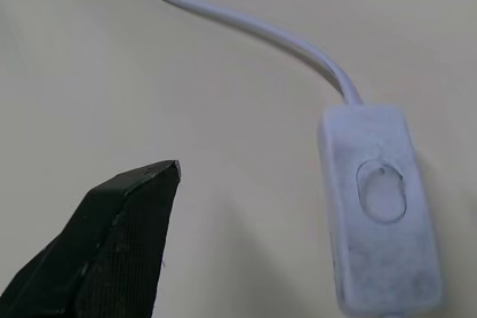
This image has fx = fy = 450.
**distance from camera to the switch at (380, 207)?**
0.113m.

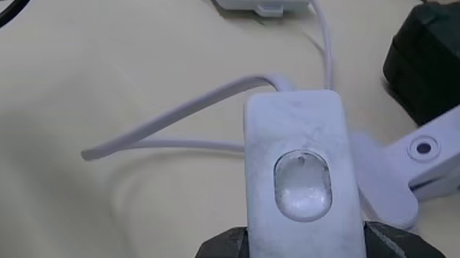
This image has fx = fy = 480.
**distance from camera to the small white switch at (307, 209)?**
0.095m.

